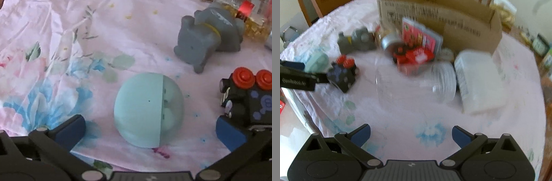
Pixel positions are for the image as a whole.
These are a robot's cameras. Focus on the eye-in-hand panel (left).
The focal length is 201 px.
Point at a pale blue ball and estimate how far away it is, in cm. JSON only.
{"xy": [149, 109], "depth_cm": 13.5}
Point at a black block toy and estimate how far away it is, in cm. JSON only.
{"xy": [255, 104], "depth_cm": 13.0}
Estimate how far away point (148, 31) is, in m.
0.210
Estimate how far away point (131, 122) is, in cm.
13.1
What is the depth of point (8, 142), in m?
0.068
